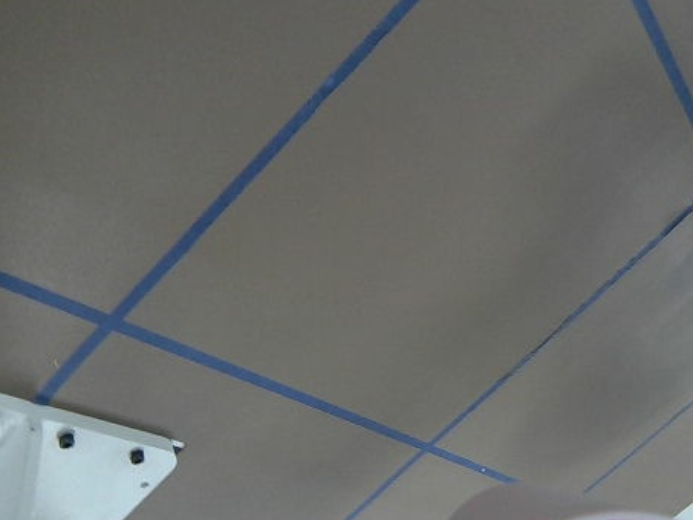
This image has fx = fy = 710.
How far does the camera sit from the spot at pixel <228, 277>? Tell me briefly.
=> The depth is 48.7 cm.
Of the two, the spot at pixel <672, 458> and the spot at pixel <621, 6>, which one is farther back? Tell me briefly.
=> The spot at pixel <672, 458>, it's more distant.
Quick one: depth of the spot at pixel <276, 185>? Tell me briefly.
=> The spot at pixel <276, 185> sits about 45.8 cm away.
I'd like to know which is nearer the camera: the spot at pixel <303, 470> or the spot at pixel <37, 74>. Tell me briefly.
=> Looks like the spot at pixel <37, 74>.
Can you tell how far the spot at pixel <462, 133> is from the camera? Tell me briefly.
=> It's 49.5 cm away.
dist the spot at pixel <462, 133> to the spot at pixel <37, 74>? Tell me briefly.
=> 26.7 cm or so.
